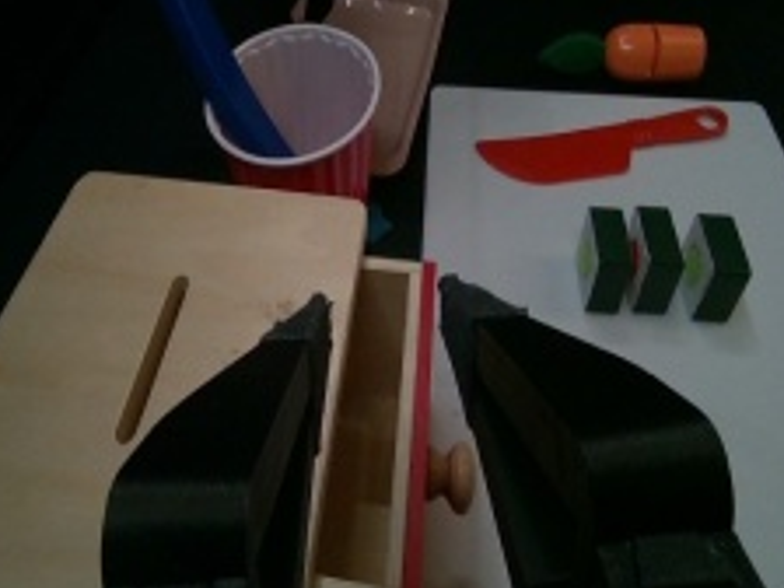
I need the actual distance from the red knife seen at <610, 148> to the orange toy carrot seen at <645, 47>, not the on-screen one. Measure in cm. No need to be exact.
about 8 cm
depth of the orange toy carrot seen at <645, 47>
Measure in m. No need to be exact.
about 0.43 m
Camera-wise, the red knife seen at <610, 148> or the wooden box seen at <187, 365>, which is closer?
the wooden box
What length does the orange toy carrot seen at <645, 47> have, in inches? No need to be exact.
about 5 in
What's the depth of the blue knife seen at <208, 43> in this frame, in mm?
about 283 mm
